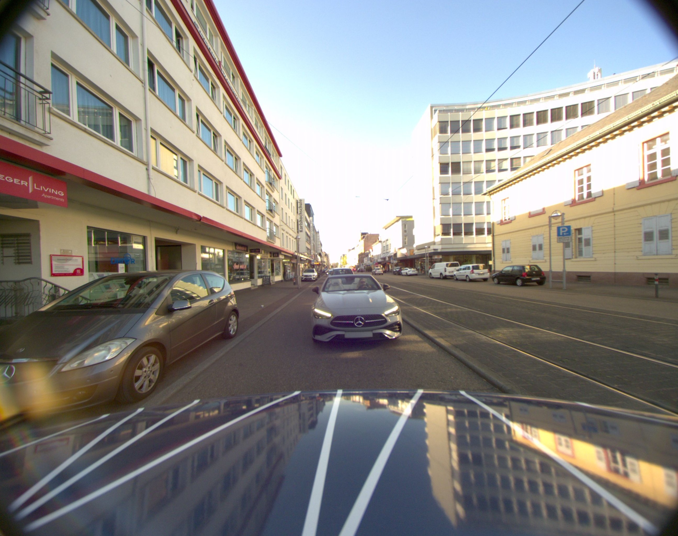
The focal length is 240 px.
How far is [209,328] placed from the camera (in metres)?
4.37

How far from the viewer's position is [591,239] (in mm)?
15281

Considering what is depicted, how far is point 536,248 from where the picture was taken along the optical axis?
1946 centimetres

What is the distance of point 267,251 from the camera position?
22444 mm

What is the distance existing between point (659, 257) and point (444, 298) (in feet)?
38.1

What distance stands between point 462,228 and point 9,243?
41957mm

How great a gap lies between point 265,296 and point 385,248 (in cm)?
6763

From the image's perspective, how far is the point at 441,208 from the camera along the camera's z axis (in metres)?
37.3

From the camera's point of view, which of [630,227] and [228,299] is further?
[630,227]

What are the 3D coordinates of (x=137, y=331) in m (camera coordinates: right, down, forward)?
(-2.51, 0.76, 2.95)

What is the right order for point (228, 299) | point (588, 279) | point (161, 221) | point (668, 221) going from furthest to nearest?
point (588, 279)
point (668, 221)
point (161, 221)
point (228, 299)

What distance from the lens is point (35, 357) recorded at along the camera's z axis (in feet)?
7.96

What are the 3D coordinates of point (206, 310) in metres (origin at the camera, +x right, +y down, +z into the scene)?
(-2.48, 0.74, 4.42)

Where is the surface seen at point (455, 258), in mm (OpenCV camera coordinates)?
(21239, -2227, 44004)

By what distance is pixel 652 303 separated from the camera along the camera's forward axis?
924 centimetres

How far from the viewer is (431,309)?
28.4 ft

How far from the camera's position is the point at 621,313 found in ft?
25.3

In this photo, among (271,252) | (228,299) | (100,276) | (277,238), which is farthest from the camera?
(277,238)

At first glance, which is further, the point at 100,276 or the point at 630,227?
the point at 630,227

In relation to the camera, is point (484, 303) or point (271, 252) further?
point (271, 252)

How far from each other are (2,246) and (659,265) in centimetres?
2458

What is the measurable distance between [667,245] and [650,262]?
1022mm

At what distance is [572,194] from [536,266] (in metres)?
5.77
